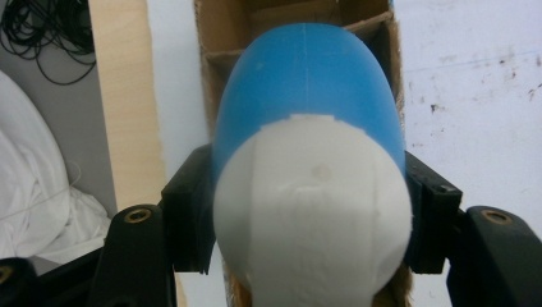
- the spot at 269,132 further than 5 inches from cam
A) No
B) Yes
- A
- the spot at 497,274 further than 1 inch from cam
A) Yes
B) No
- A
- the spot at 189,106 further than 18 inches from cam
A) No
B) Yes
- A
- the spot at 157,161 further than 6 inches from cam
A) No
B) Yes
- B
